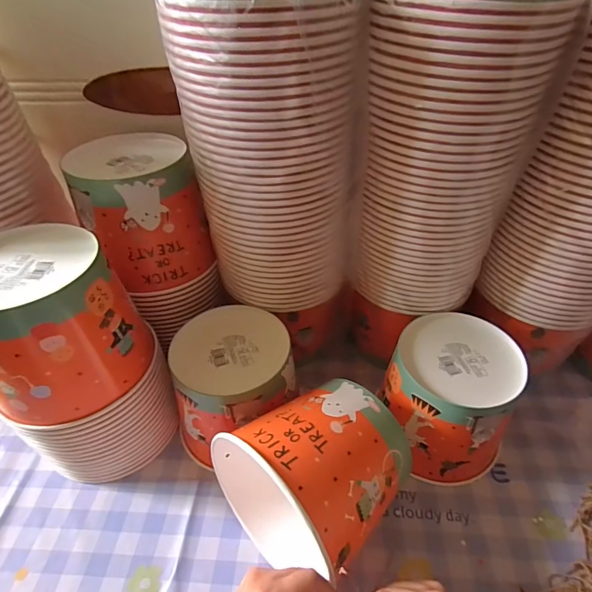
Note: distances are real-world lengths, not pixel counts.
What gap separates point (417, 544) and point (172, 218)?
0.439m

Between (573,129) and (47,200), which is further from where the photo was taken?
(47,200)

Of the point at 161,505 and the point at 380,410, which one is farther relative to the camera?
the point at 161,505

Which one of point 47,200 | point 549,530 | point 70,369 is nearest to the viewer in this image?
point 70,369

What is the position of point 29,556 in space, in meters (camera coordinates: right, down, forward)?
(-0.274, 0.269, 0.397)

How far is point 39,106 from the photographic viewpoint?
520 millimetres

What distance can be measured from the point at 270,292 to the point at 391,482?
236 millimetres

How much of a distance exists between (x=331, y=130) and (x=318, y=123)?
0.062ft

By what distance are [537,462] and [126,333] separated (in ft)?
1.608

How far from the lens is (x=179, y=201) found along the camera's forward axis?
0.444 m

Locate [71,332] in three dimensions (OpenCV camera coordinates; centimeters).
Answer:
(-19.1, 3.2, 33.9)

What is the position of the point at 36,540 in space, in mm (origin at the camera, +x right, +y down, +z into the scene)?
(-273, 258, 407)

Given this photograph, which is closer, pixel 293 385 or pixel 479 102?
pixel 479 102

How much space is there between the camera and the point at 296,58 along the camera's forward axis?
0.302m

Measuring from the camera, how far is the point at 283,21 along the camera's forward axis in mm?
286

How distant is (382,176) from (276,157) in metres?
0.101

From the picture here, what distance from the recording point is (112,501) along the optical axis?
0.435 metres

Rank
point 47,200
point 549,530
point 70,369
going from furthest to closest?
point 47,200 → point 549,530 → point 70,369

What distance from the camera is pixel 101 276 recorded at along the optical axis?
35.9 centimetres

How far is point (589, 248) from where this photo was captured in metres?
0.366

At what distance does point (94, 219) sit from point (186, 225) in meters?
0.096

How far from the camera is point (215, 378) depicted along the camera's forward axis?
0.403 m

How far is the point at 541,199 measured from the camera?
373mm
